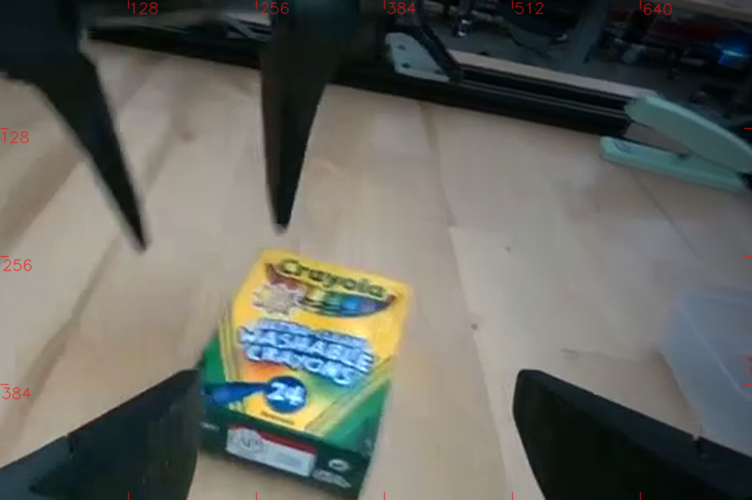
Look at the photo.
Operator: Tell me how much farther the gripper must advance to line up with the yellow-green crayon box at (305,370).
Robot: 3.1 inches
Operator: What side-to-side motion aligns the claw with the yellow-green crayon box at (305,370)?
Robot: 0.4 inches to the left
